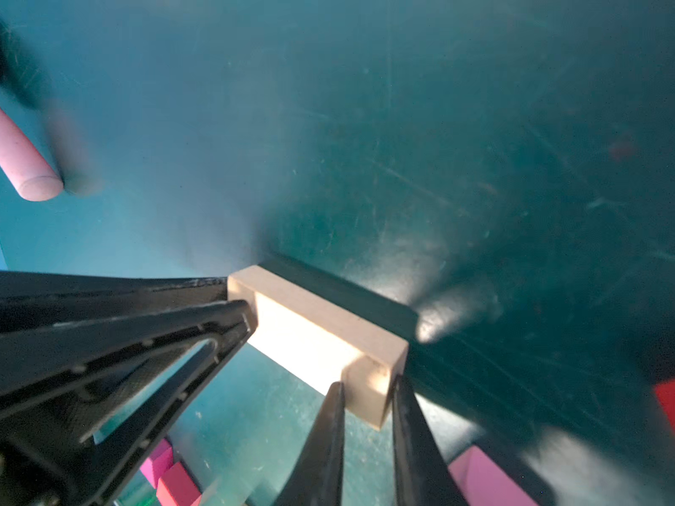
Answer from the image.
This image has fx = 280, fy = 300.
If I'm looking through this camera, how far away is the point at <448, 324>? Close to 86 mm.
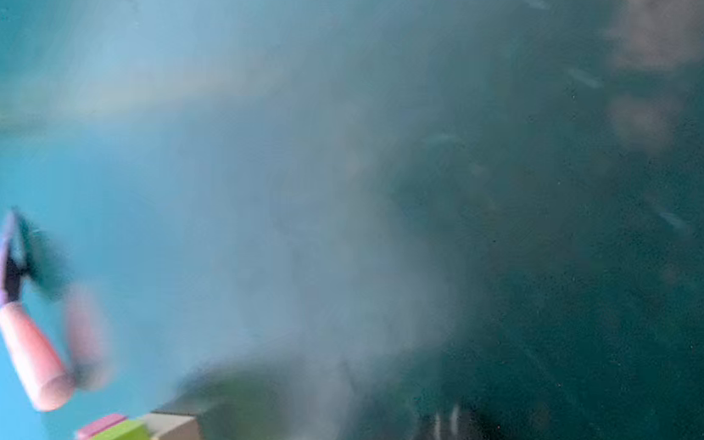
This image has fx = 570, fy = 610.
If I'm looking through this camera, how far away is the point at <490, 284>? Close to 86 mm.
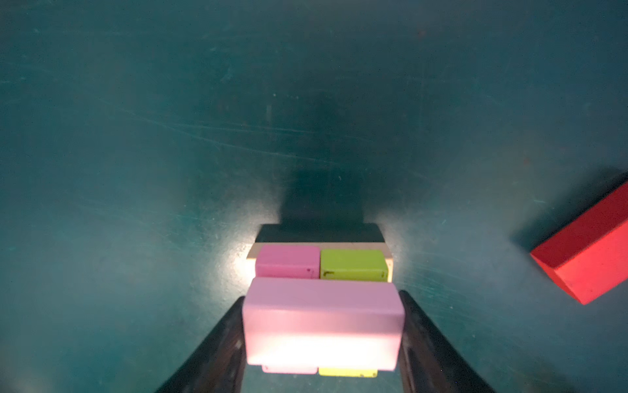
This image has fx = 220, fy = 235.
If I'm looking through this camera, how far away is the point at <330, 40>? Close to 98 mm.
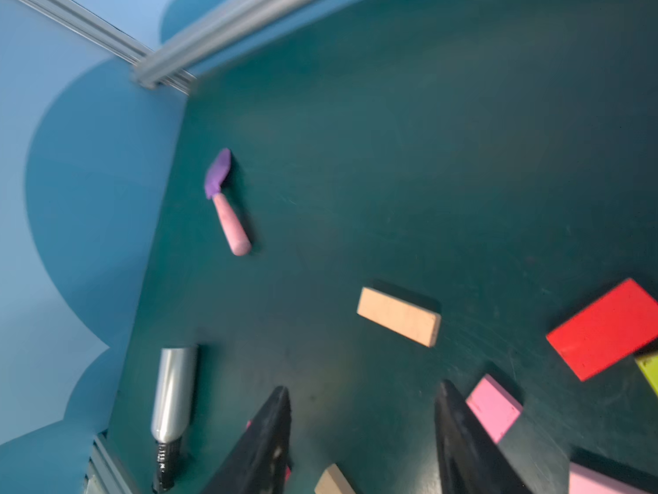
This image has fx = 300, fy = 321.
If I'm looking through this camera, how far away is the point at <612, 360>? Close to 165 mm.
